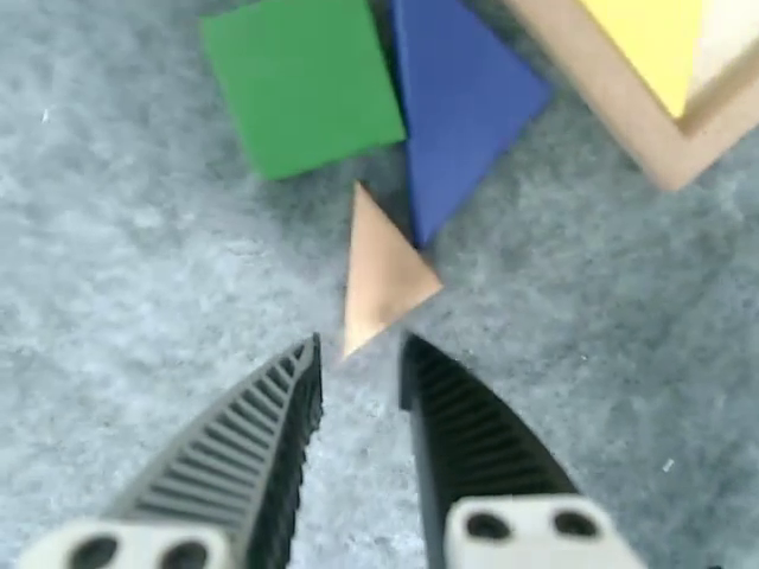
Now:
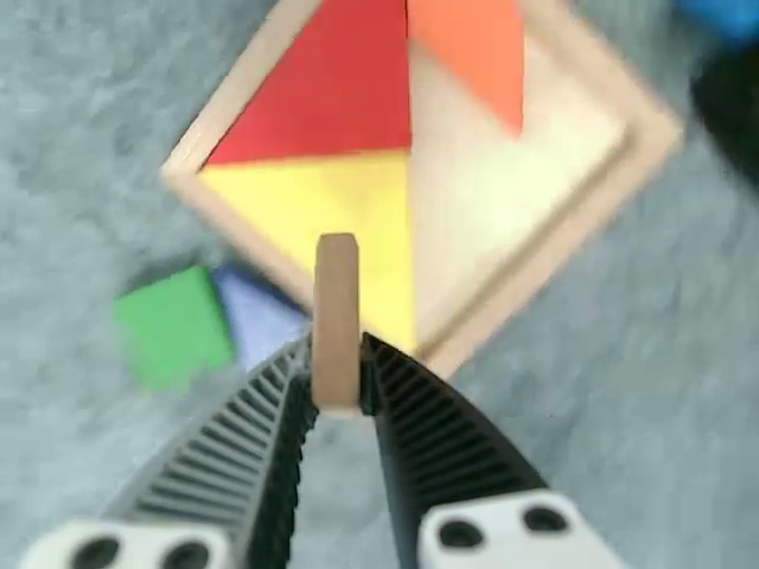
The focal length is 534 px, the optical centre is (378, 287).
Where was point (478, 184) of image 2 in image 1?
out of view
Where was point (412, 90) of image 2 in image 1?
out of view
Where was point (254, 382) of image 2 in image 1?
on the gripper
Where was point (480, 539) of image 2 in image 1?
on the gripper
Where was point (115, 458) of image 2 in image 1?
[194, 291]
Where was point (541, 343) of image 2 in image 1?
out of view
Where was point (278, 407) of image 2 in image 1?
on the gripper
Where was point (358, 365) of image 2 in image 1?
moved
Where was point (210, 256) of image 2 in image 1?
out of view
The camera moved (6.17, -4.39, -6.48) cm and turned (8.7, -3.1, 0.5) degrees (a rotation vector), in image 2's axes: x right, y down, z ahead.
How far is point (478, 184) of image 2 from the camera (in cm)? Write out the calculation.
In image 1: out of view, so can't triangulate
Estimated depth ≈ 18.1 cm
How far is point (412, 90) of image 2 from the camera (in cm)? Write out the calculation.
In image 1: out of view, so can't triangulate
Estimated depth ≈ 17.4 cm
